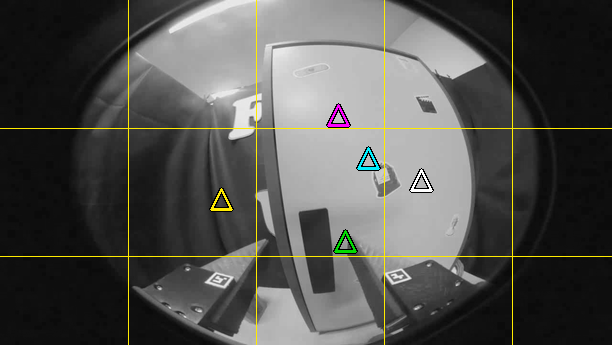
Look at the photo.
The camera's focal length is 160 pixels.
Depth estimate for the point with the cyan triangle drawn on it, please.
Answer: approximately 15.2 cm
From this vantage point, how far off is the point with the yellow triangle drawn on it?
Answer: approximately 45.0 cm
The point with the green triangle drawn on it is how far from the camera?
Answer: approximately 15.0 cm
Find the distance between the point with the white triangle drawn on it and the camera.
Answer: approximately 14.7 cm
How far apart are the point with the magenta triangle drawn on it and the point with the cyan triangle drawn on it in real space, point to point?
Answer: approximately 6.2 cm
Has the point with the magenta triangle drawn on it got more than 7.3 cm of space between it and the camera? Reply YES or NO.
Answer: YES
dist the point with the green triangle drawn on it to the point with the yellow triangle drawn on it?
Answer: approximately 44.3 cm
